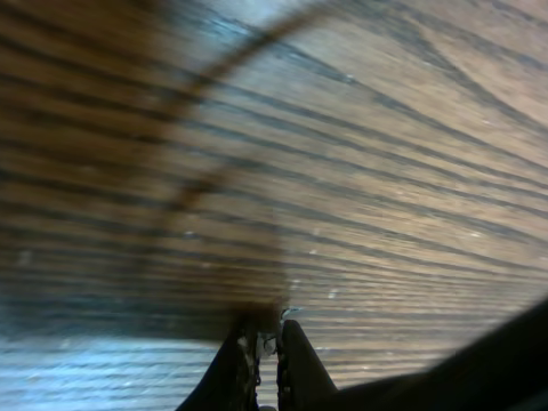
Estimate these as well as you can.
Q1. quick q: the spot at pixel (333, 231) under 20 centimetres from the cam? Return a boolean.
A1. True

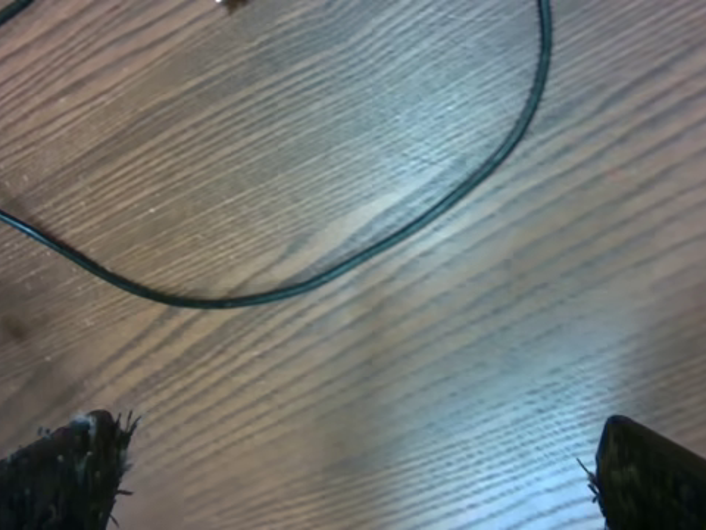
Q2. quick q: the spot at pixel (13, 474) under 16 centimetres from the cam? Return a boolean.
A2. True

